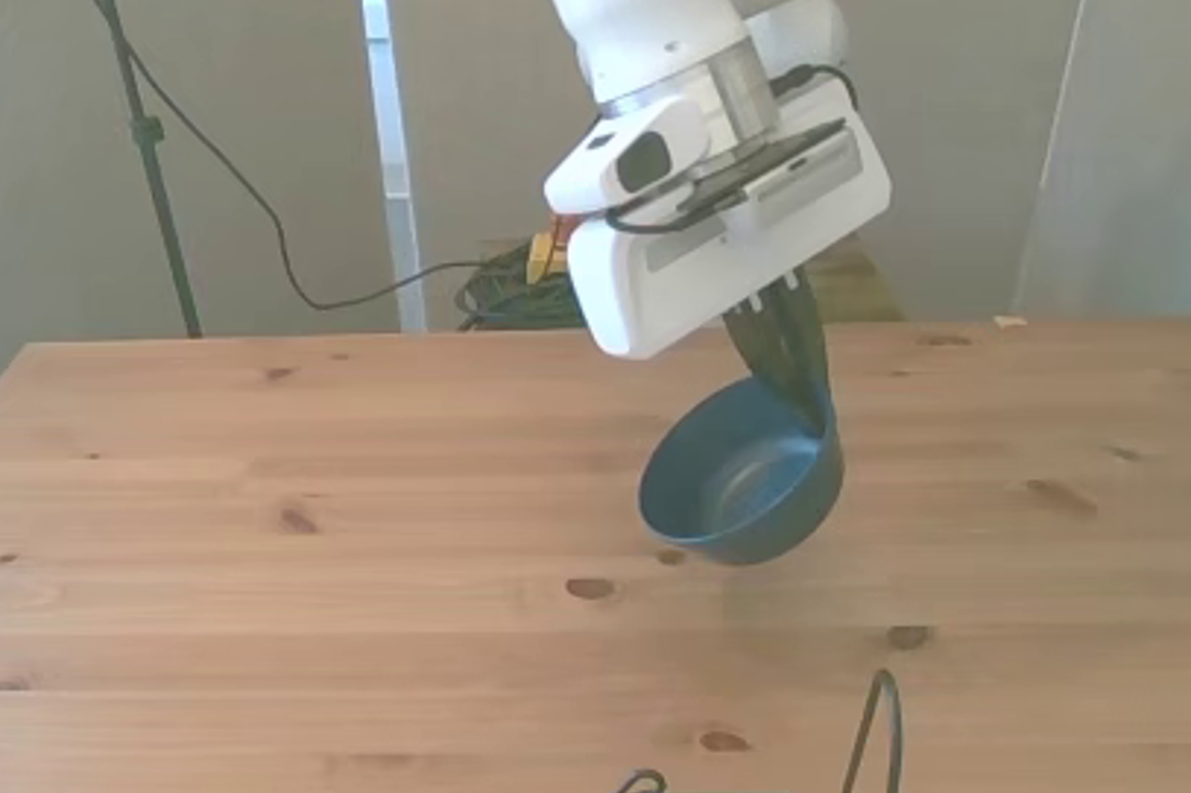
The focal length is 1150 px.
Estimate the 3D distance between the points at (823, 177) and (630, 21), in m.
0.146
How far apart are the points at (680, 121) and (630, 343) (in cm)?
11.3
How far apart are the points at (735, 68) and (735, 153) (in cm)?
4.3
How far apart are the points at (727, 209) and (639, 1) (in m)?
0.117
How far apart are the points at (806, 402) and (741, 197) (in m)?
0.121
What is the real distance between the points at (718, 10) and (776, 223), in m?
0.117
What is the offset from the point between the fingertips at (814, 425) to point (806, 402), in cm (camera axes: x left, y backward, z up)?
0.9, 1.7, 1.3
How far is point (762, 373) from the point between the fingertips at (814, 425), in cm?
4.6
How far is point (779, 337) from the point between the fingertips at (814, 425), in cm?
6.2
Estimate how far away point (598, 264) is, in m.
0.578
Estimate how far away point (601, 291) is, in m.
0.584
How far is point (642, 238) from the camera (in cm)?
59.1
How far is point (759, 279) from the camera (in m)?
0.622
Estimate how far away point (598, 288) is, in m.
0.586
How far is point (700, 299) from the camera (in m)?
0.605
